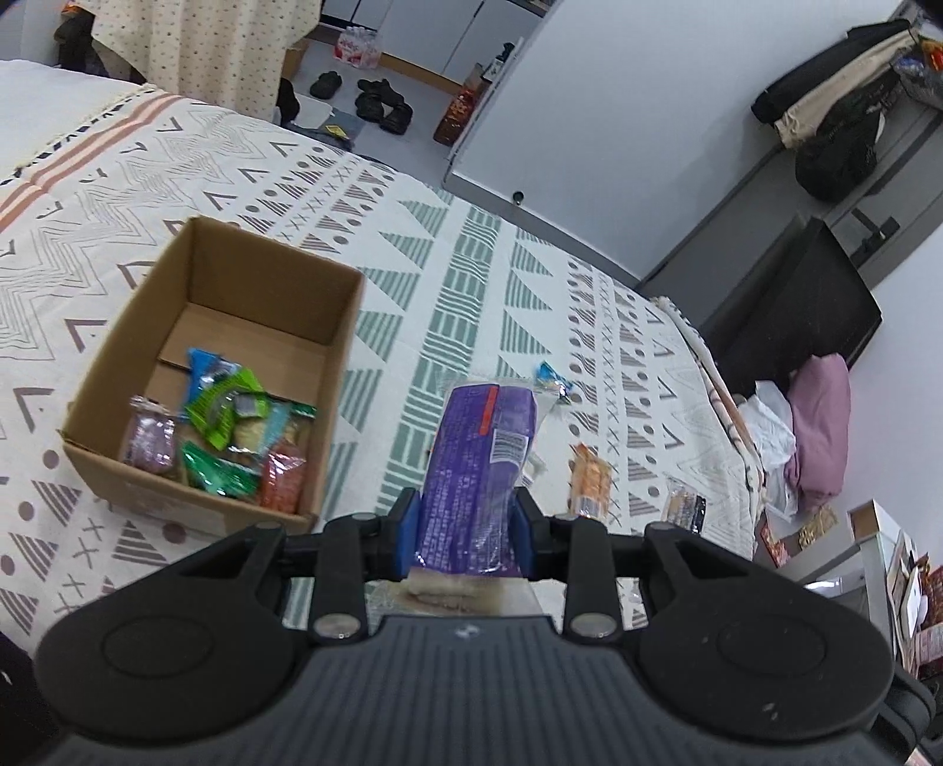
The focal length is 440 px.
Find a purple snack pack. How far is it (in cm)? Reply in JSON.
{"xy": [481, 466], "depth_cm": 14.7}
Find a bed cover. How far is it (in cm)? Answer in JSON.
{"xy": [460, 283], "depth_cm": 53.2}
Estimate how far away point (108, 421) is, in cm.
21.3
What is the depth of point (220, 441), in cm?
25.9
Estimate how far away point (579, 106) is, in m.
1.221
